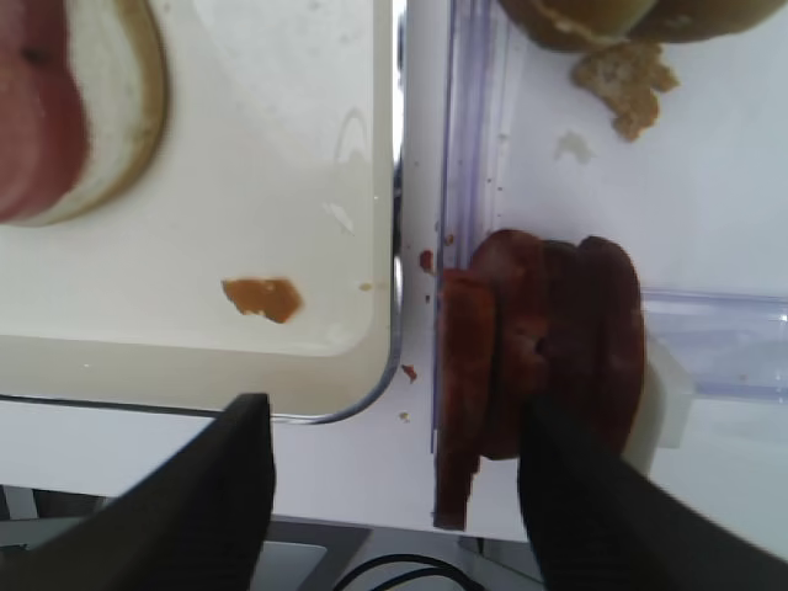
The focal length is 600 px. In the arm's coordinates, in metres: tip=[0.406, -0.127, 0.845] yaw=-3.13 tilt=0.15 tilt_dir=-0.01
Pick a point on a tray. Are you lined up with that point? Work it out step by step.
Tray: at (248, 357)
Where the gripper would land: (433, 288)
Error right in the image ≈ -0.062 m
Error up in the image ≈ -0.027 m
Image right, in the arm's axes = (cos(yaw), sin(yaw)) = (cos(-3.13), sin(-3.13)) = (-1.000, -0.012)
Image up, in the arm's axes = (-sin(yaw), cos(yaw)) = (0.012, -1.000)
Move = error right × image right + error up × image up = -0.062 × (-1.000, -0.012) + (-0.027) × (0.012, -1.000) = (0.062, 0.028) m
Target = tip + move = (0.406, -0.127) + (0.062, 0.028) = (0.468, -0.099) m
Length of the move = √(0.062² + 0.028²) = 0.068 m
Lined up (within 0.02 m)? 0.068 ≥ 0.02, so no
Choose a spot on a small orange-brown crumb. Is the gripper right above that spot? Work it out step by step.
Small orange-brown crumb: at (261, 297)
Where the gripper would land: (433, 288)
Error right in the image ≈ -0.057 m
Error up in the image ≈ -0.005 m
Image right, in the arm's axes = (cos(yaw), sin(yaw)) = (cos(-3.13), sin(-3.13)) = (-1.000, -0.012)
Image up, in the arm's axes = (-sin(yaw), cos(yaw)) = (0.012, -1.000)
Move = error right × image right + error up × image up = -0.057 × (-1.000, -0.012) + (-0.005) × (0.012, -1.000) = (0.057, 0.006) m
Target = tip + move = (0.406, -0.127) + (0.057, 0.006) = (0.463, -0.121) m
Length of the move = √(0.057² + 0.006²) = 0.057 m
Lined up (within 0.02 m)? 0.057 ≥ 0.02, so no
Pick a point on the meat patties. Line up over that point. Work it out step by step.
Meat patties: at (538, 361)
Where the gripper would land: (433, 288)
Error right in the image ≈ 0.028 m
Error up in the image ≈ 0.008 m (as if seen from straight overhead; perspective puts the point's pixel below the landing spot)
Image right, in the arm's axes = (cos(yaw), sin(yaw)) = (cos(-3.13), sin(-3.13)) = (-1.000, -0.012)
Image up, in the arm's axes = (-sin(yaw), cos(yaw)) = (0.012, -1.000)
Move = error right × image right + error up × image up = 0.028 × (-1.000, -0.012) + 0.008 × (0.012, -1.000) = (-0.028, -0.008) m
Target = tip + move = (0.406, -0.127) + (-0.028, -0.008) = (0.378, -0.135) m
Length of the move = √((-0.028)² + (-0.008)²) = 0.029 m
Lined up already (within 0.02 m)? 0.029 ≥ 0.02, so no
